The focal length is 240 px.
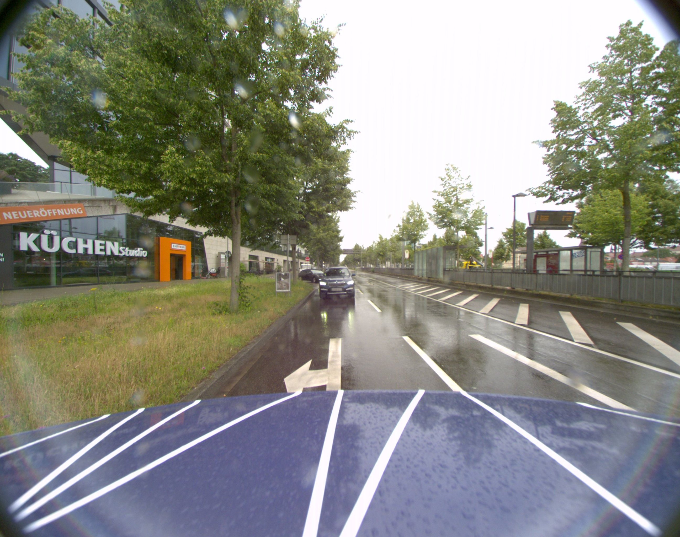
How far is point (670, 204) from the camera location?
76.0 ft

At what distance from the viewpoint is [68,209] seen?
14.4 m

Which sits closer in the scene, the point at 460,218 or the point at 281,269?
the point at 460,218

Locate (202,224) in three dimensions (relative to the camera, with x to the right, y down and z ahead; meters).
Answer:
(-4.16, -1.40, 7.14)

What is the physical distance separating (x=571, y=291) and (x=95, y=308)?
1596cm

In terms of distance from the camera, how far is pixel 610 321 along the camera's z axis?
650 centimetres

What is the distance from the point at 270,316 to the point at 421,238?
21.6 meters

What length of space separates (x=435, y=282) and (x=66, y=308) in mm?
20618

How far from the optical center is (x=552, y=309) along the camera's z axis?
8.32 m

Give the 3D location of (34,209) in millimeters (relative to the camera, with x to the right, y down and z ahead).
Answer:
(-16521, -3328, 12856)

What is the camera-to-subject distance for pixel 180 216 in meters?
6.54

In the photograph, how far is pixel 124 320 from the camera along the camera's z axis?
20.8ft

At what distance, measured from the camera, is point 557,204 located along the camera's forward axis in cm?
898

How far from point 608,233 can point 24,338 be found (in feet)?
98.1

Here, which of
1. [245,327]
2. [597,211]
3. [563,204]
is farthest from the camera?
[597,211]

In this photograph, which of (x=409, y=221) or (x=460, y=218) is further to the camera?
(x=409, y=221)

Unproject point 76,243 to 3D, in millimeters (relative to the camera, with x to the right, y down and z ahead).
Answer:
(-16488, -1732, 14873)

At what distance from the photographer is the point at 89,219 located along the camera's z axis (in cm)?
1547

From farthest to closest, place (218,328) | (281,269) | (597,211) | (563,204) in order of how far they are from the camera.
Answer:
(281,269), (597,211), (563,204), (218,328)

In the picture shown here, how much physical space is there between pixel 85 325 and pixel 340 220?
31998 mm

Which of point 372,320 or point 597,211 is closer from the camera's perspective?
point 372,320

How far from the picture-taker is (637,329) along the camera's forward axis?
5913 millimetres

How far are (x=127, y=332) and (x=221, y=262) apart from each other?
93.2ft
